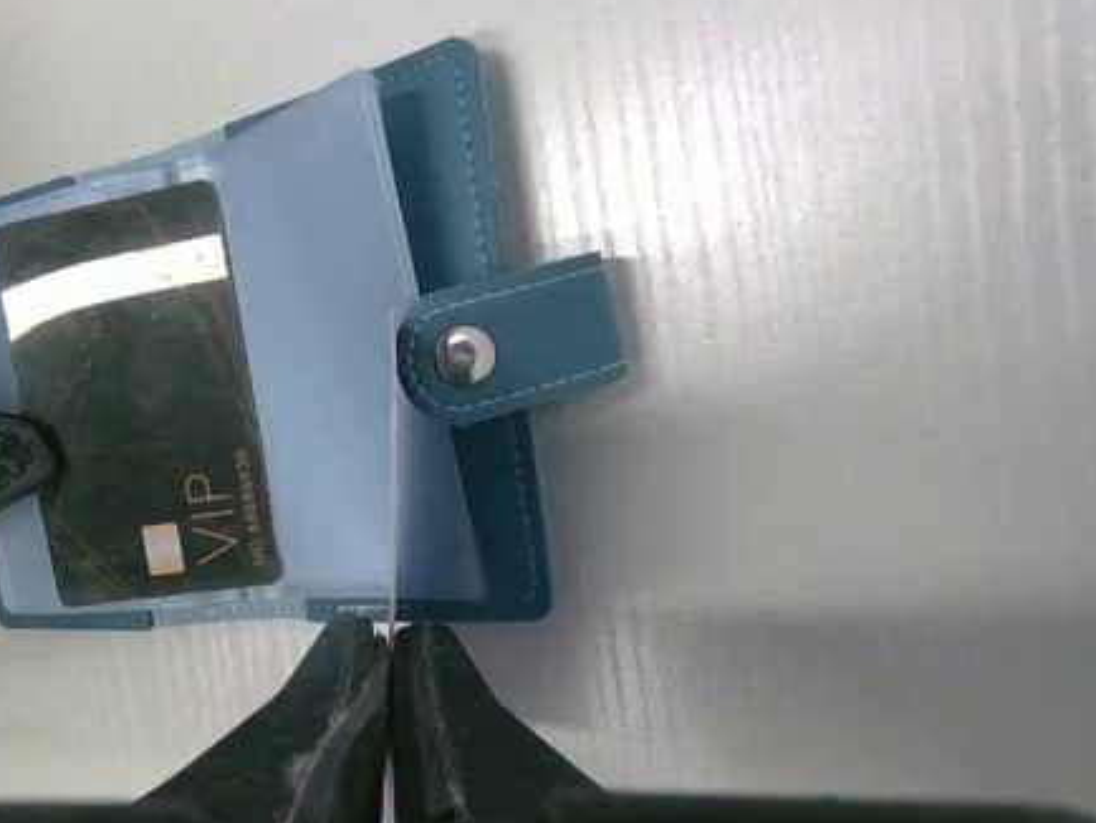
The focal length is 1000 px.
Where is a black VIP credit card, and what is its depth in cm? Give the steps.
Location: (114, 291)
Edges: (101, 205), (172, 593)
Apparent size = √((172 − 101)² + (593 − 205)²) = 394 px
Real size ≈ 8.0 cm
Distance from the camera = focal length × real size ÷ apparent size = 1000 × 8.0 ÷ 394 = 20.3 cm
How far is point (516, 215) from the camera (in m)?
0.17
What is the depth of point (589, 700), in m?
0.18
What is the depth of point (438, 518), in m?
0.17
